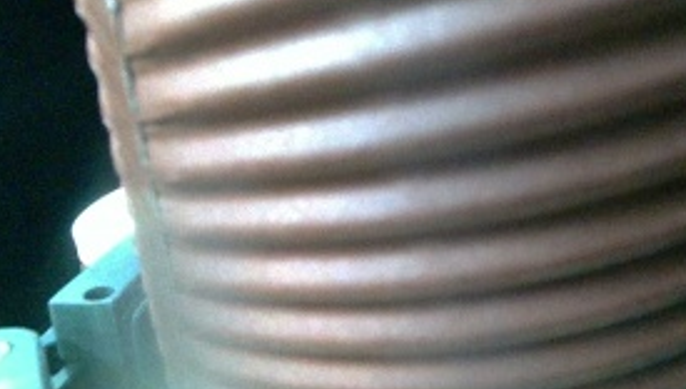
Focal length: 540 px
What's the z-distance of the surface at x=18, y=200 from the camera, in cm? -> 111.0 centimetres.
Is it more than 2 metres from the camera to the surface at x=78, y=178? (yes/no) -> No.
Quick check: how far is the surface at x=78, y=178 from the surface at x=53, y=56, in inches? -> 9.7 inches.
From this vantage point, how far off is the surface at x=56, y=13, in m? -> 1.110 metres.
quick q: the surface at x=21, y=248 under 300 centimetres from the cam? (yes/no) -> Yes.
